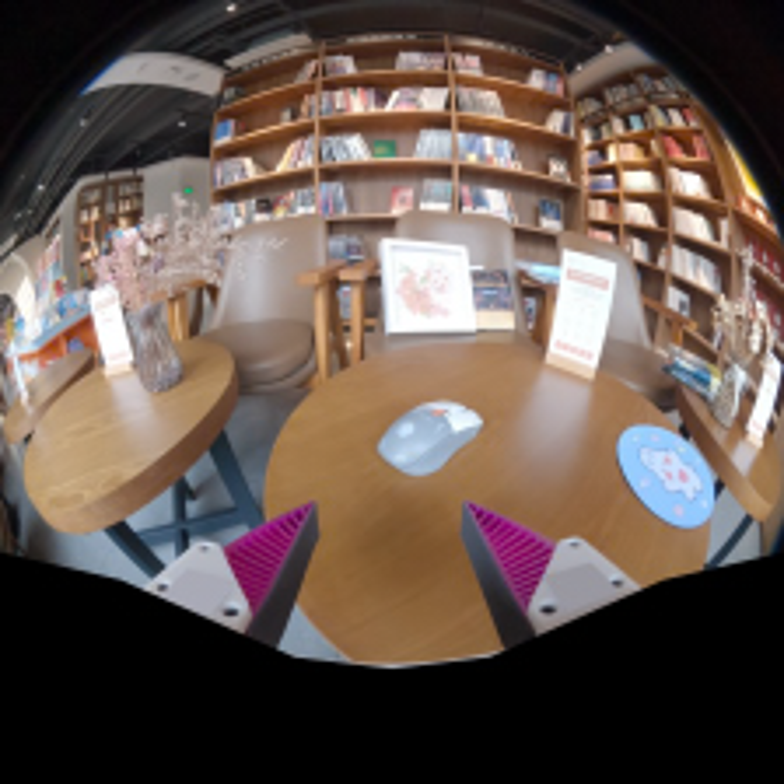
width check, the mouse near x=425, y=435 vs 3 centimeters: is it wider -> yep
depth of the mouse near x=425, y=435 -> 300 millimeters
